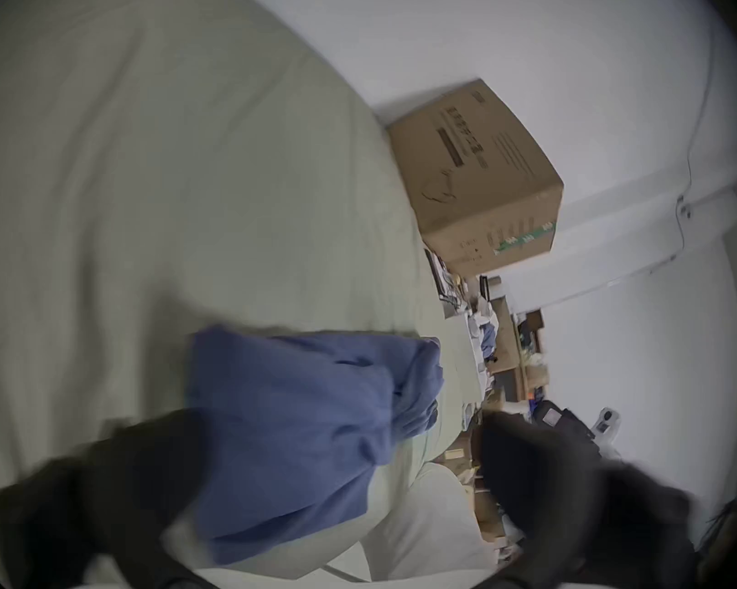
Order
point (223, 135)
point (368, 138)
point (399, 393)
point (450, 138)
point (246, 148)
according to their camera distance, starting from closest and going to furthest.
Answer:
point (223, 135), point (246, 148), point (399, 393), point (368, 138), point (450, 138)

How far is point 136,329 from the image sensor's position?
106 mm

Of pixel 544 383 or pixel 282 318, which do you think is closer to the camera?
pixel 282 318

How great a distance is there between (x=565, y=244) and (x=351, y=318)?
2702 mm

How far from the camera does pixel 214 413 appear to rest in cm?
12.7

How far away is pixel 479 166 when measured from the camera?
0.739m

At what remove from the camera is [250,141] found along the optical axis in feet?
0.757

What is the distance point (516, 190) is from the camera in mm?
663

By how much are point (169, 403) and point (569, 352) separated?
3.425 metres

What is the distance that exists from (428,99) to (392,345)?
1.075 metres

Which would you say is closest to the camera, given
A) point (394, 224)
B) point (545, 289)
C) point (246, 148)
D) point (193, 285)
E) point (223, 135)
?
point (193, 285)

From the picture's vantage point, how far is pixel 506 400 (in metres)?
1.746

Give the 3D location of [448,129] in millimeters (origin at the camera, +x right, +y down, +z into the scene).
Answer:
(316, -620, 824)

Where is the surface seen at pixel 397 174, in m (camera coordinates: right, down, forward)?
(0.101, -0.403, 0.809)

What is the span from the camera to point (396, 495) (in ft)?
1.005

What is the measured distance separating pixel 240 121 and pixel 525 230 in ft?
3.051

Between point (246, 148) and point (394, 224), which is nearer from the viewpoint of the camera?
point (246, 148)

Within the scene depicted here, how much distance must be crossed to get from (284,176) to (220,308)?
0.598 feet

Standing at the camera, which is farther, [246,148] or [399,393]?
[399,393]

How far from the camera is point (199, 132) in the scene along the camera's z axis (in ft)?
0.565

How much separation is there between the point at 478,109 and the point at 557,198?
455mm

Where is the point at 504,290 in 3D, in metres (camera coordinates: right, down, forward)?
(1.536, -0.043, 2.682)

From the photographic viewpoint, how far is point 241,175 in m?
0.210
